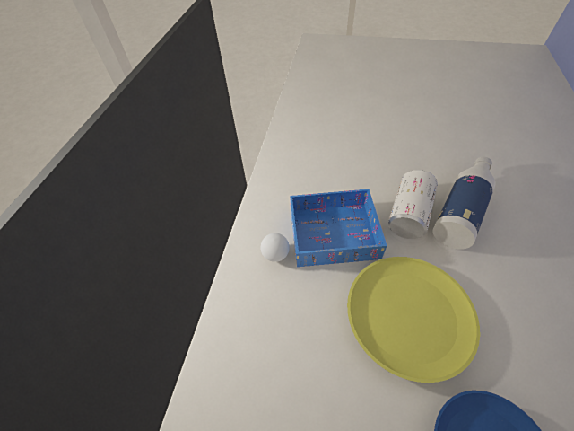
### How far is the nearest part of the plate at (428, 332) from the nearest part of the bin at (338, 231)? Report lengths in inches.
about 0.3 inches

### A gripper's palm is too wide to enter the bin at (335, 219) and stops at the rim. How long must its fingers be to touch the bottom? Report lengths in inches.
about 1.6 inches

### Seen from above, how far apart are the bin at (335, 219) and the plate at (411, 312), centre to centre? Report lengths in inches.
about 7.5 inches

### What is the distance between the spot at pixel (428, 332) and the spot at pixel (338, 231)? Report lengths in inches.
about 8.7 inches

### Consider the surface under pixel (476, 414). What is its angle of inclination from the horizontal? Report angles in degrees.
about 0 deg

